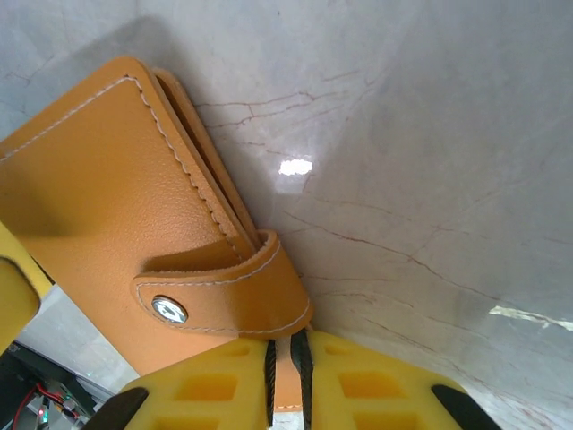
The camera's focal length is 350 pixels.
Measured point to point, the point at (426, 300) and the card holder at (106, 196) are seven centimetres apart.
Along the camera's viewing axis, the point at (402, 226) is seven centimetres out.
Comparing the point at (131, 377) with the point at (323, 219), the object at greater depth is the point at (131, 377).
